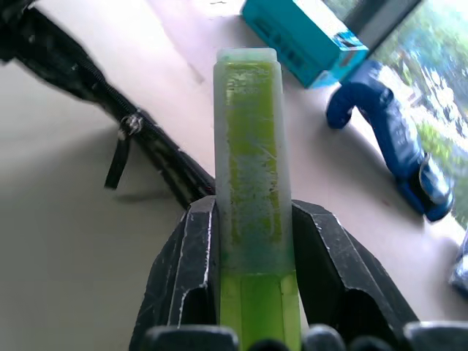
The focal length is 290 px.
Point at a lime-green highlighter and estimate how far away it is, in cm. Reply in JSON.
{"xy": [259, 284], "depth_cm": 8.5}
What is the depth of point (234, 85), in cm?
9.8
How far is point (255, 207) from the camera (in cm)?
8.7
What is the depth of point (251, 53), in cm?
10.2
